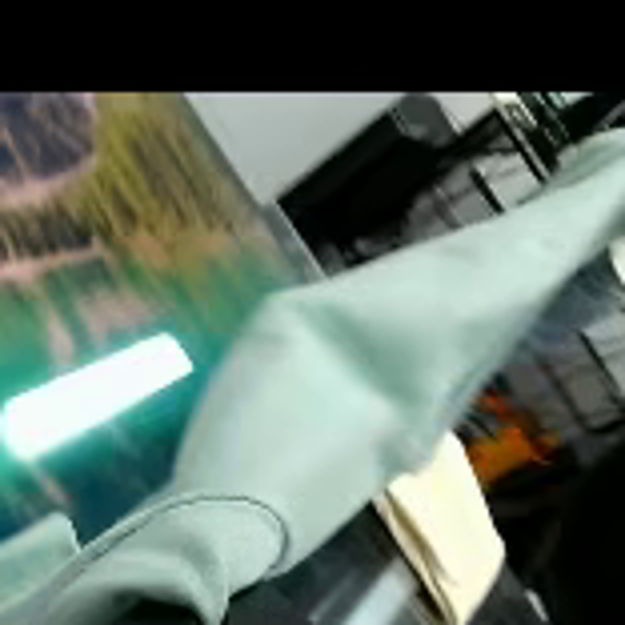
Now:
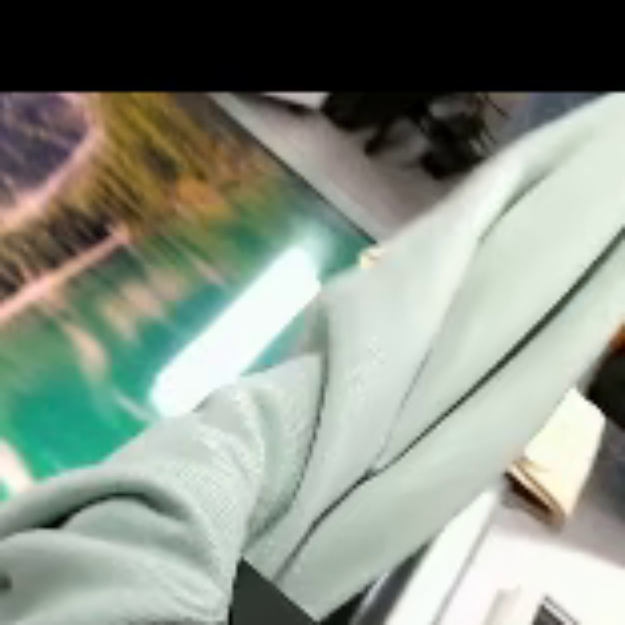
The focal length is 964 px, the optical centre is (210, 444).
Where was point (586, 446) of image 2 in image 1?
[488, 571]
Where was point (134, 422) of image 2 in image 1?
hidden
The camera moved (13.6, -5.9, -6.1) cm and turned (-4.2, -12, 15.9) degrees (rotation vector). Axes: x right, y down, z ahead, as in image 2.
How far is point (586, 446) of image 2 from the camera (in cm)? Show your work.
Same point in image 1: (488, 571)
Lens distortion: small
Without the rotation = (488, 571) rotated by (4.2, 12, -15.9) degrees = (737, 391)
Disparity in x = 737 − 586 = 151 px
Pixels from centre = 737 − 210 = 527 px
Depth = (focal length × move right − pixels from centre × move ahead) ÷ disparity = (964 × 13.6 − 527 × (-6.1)) ÷ 151 = (13110.4 − (-3214.7)) ÷ 151 = 16325.1 ÷ 151 = 108.1 cm
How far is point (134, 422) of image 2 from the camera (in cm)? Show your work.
Same point in image 1: hidden, so can't triangulate
Estimated depth ≈ 87.4 cm
